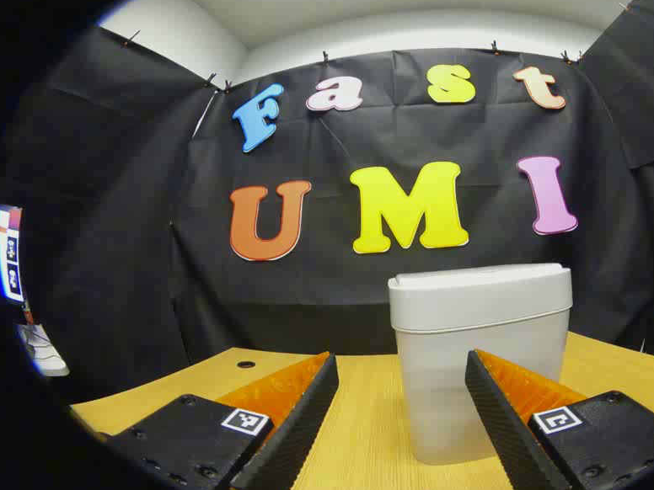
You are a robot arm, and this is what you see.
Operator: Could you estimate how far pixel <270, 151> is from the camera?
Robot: 905 millimetres from the camera.
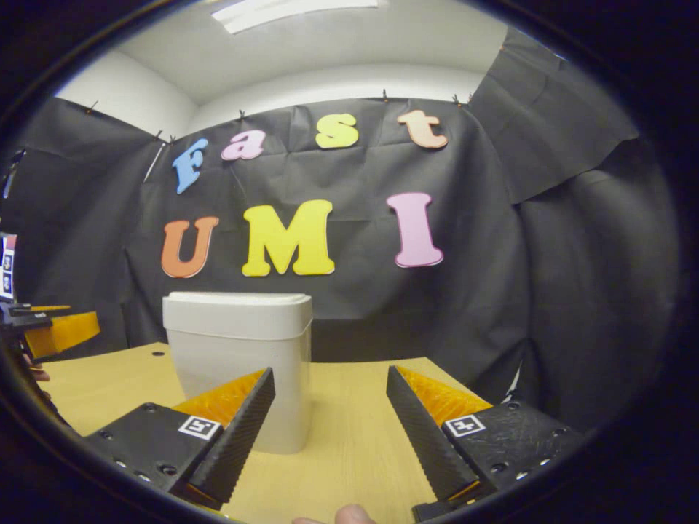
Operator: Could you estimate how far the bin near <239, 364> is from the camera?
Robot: 235 millimetres from the camera.
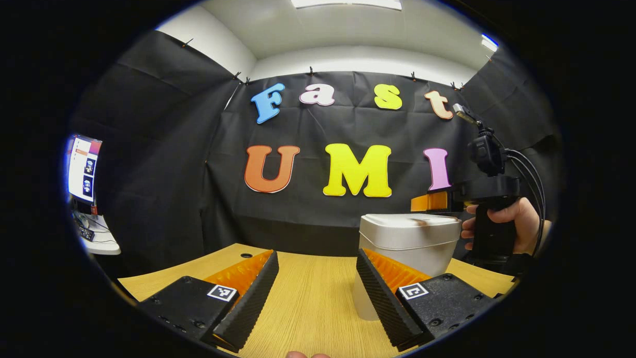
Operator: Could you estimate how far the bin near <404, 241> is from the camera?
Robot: 221 millimetres from the camera.
